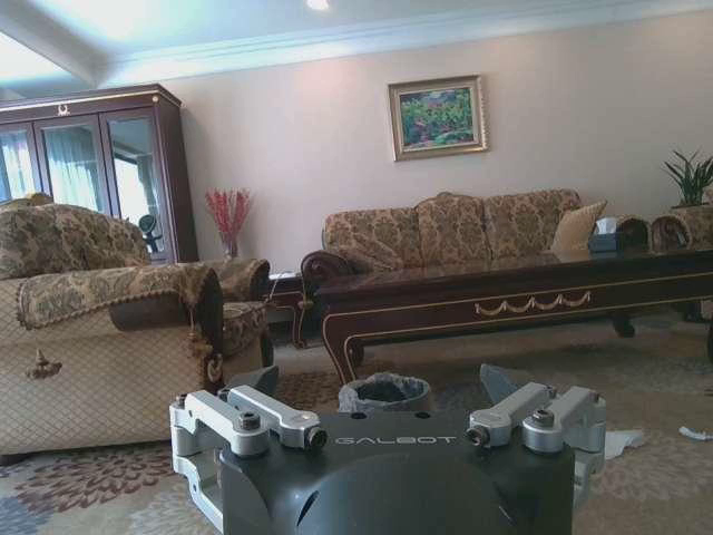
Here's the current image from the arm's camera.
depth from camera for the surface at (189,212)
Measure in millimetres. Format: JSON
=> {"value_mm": 3639}
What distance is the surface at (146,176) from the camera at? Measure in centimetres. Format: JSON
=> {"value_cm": 335.5}
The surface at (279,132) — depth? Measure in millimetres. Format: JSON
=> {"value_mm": 3672}
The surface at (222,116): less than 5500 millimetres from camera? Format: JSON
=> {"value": true}
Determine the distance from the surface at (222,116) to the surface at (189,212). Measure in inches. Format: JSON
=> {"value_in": 33.5}
